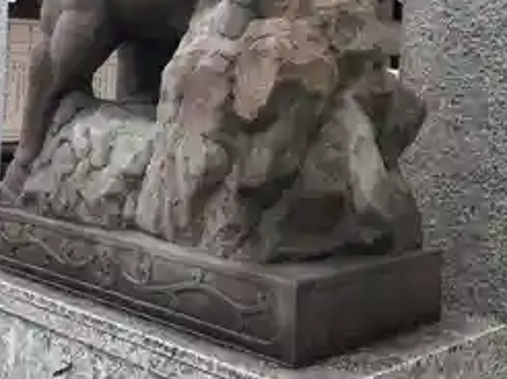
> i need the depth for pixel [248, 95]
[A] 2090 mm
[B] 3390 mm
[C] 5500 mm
A
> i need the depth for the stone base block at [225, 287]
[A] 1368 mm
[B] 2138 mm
B
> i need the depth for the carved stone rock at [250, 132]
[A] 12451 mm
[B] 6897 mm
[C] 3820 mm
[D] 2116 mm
D
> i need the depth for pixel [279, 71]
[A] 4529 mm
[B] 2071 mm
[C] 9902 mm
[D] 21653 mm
B
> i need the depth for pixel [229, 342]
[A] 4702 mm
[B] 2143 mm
B
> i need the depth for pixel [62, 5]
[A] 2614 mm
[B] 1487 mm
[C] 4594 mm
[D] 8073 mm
A
